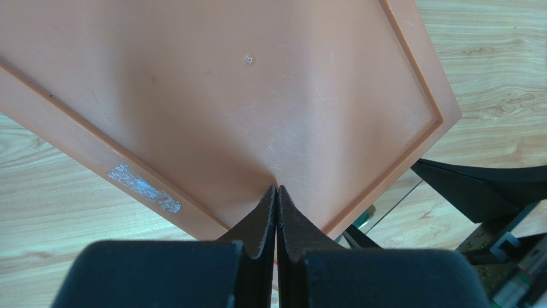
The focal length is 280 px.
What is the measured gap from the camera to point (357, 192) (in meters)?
0.17

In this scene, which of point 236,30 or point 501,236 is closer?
point 236,30

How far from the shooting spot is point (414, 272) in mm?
32

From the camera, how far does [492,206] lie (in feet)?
0.70

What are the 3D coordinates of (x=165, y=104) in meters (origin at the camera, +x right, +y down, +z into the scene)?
(-0.046, -0.022, 0.114)

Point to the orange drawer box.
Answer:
(224, 96)

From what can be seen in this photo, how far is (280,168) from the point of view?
5.60 inches

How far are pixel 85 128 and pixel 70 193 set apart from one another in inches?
7.61

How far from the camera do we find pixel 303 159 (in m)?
0.14

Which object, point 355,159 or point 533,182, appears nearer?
point 355,159

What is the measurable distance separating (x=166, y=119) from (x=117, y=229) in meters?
0.22

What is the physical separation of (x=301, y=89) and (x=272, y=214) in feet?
0.20

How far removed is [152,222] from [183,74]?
0.736 feet

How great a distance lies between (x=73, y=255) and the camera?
275 mm

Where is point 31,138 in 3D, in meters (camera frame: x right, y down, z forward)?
(-0.206, -0.015, 0.229)

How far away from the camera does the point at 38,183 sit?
0.24 m

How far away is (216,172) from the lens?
0.13 m

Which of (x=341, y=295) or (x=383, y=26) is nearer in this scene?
(x=341, y=295)
